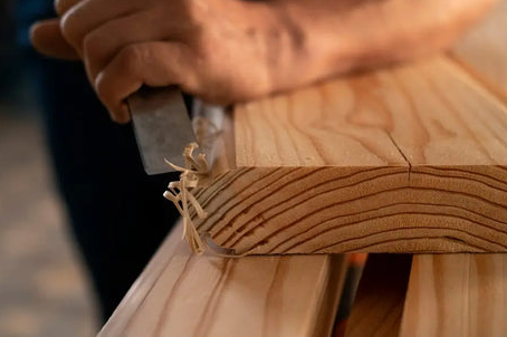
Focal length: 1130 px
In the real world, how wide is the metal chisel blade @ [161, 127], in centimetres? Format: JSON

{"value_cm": 2.9}

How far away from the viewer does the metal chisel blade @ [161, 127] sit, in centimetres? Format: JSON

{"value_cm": 56.9}

